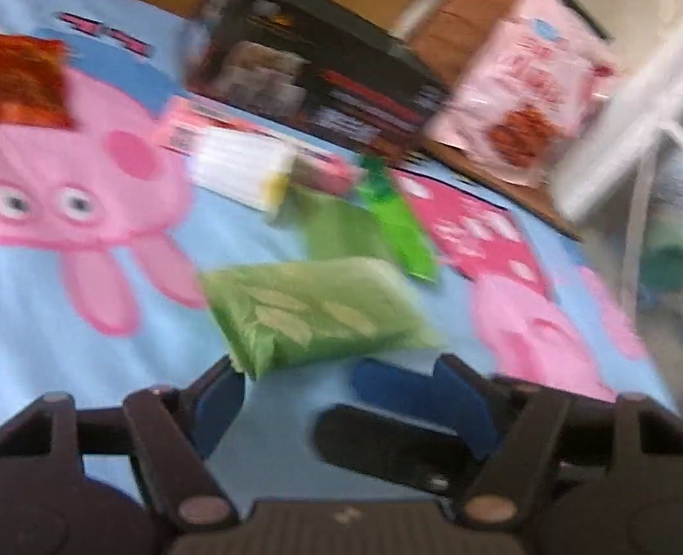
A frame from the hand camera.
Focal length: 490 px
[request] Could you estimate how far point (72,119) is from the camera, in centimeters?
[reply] 20.6 centimeters
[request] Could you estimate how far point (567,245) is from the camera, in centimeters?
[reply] 57.1 centimeters
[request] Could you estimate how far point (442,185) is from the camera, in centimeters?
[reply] 43.7 centimeters
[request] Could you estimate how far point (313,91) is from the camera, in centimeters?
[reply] 32.0 centimeters
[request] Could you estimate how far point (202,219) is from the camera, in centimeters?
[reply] 21.9 centimeters
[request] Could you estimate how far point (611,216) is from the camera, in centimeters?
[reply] 70.8 centimeters
